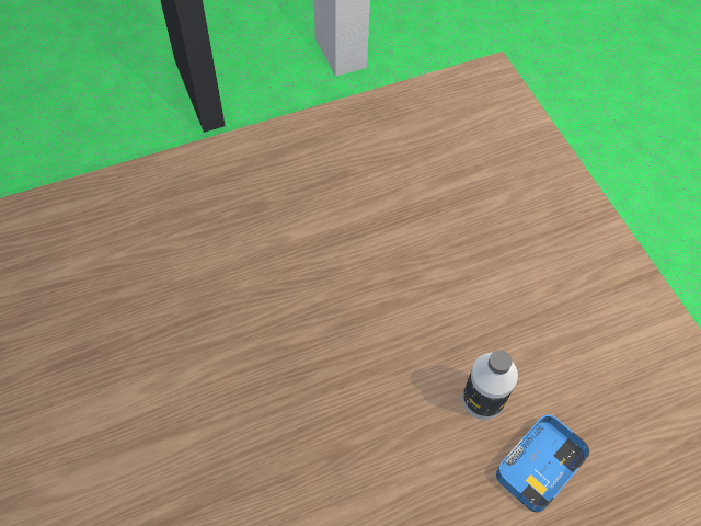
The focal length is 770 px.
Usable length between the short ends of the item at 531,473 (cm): 12
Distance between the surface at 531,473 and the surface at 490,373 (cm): 17
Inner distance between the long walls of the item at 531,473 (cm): 8
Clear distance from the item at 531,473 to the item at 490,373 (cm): 5
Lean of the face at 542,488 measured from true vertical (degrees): 90
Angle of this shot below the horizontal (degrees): 59
